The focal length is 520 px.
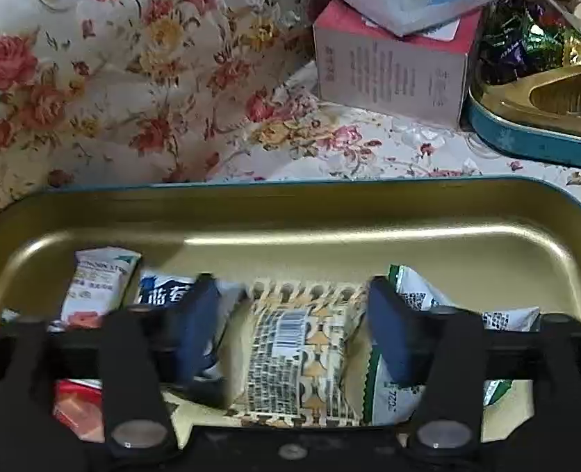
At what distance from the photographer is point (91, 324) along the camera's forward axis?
0.730 feet

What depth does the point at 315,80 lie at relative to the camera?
1.171 ft

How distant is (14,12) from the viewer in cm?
19.2

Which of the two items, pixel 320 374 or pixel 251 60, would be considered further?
pixel 251 60

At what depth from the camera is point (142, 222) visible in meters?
0.268

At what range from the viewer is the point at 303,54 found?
14.43 inches

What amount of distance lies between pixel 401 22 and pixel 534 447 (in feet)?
0.849

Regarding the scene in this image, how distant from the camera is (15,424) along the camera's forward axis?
2.23 inches

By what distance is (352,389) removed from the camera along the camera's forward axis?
0.665 ft

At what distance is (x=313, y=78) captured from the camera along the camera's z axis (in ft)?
1.184

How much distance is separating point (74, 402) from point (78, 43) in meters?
0.160

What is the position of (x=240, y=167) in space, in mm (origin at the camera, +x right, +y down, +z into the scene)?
(-30, -41, 309)

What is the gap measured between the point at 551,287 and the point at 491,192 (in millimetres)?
53

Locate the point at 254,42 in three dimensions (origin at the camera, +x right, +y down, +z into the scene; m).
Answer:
(-0.023, -0.124, 0.317)

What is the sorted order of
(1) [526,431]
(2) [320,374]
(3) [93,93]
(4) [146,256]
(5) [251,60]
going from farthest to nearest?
(5) [251,60]
(4) [146,256]
(3) [93,93]
(2) [320,374]
(1) [526,431]

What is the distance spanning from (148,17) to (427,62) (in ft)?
0.518

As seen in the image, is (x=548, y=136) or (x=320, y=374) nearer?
(x=320, y=374)

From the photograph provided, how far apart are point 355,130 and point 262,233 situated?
102 millimetres

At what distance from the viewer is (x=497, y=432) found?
16.9cm

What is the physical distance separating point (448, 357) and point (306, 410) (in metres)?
0.119

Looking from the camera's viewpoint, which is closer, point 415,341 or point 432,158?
point 415,341

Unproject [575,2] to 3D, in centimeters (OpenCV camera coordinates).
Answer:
(21.6, -16.8, 31.7)

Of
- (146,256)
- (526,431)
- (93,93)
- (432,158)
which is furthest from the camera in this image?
(432,158)
